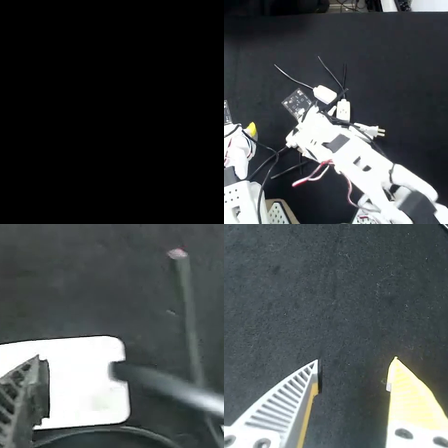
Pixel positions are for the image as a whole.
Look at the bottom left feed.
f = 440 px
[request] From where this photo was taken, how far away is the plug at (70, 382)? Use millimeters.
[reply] 151
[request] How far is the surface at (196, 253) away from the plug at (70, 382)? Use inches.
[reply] 2.9
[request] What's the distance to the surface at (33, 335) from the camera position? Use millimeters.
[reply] 169
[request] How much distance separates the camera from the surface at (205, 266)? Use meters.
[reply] 0.178
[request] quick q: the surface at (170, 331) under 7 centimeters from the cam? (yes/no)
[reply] no
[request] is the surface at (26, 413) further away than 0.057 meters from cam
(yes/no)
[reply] yes
